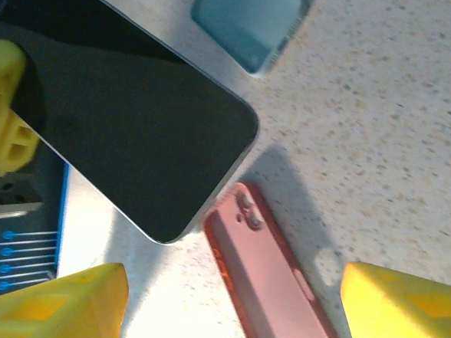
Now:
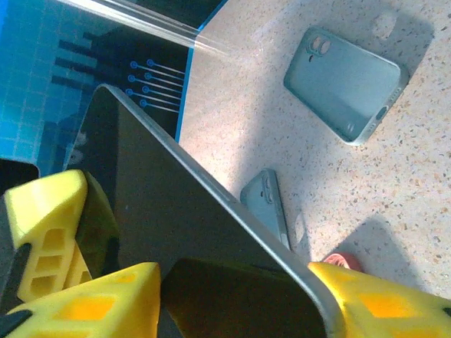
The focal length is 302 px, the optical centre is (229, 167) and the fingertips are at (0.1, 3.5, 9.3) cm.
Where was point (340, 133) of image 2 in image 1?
[245, 65]
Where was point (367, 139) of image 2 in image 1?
[269, 70]
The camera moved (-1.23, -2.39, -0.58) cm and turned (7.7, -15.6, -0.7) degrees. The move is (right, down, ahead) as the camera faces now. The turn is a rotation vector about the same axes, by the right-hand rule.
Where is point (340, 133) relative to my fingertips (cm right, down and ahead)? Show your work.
In image 1: (245, 65)
Lens distortion: small
With the camera's turn undone = (245, 65) rotated by (-7.7, 15.6, 0.7) degrees = (330, 105)
Shift in y = 105 - 133 = -28 px
Pixels from centre = 105 - 167 = -62 px
Depth = (focal length * move down - pixels from centre * move ahead) / shift = (302 * (-2.39) - (-62) * (-0.58)) / (-28) = (-721.78 - 35.96) / (-28) = -757.74 / (-28) = 27.1 cm
Right of the camera = (x - centre x) * depth / focal length = (340 - 229) * 27.1 / 302 = 10.0 cm
Down from the camera = (y - centre y) * depth / focal length = (133 - 167) * 27.1 / 302 = -3.1 cm
From the fingertips = (right, down, depth) - fingertips = (10.0, -3.1, 27.1) - (0.1, 3.5, 9.3) = (9.9, -6.6, 17.8) cm
Would the fingertips close on that exact spot? no
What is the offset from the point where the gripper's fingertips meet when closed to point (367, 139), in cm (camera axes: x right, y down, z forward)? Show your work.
In image 1: (269, 70)
Lens distortion: small
With the camera's turn undone = (269, 70) rotated by (-7.7, 15.6, 0.7) degrees = (356, 109)
Shift in y = 109 - 139 = -30 px
Pixels from centre = 109 - 167 = -58 px
Depth = (focal length * move down - pixels from centre * move ahead) / shift = (302 * (-2.39) - (-58) * (-0.58)) / (-30) = (-721.78 - 33.64) / (-30) = -755.42 / (-30) = 25.2 cm
Right of the camera = (x - centre x) * depth / focal length = (367 - 229) * 25.2 / 302 = 11.5 cm
Down from the camera = (y - centre y) * depth / focal length = (139 - 167) * 25.2 / 302 = -2.3 cm
From the fingertips = (right, down, depth) - fingertips = (11.5, -2.3, 25.2) - (0.1, 3.5, 9.3) = (11.4, -5.8, 15.9) cm
Would the fingertips close on that exact spot? no
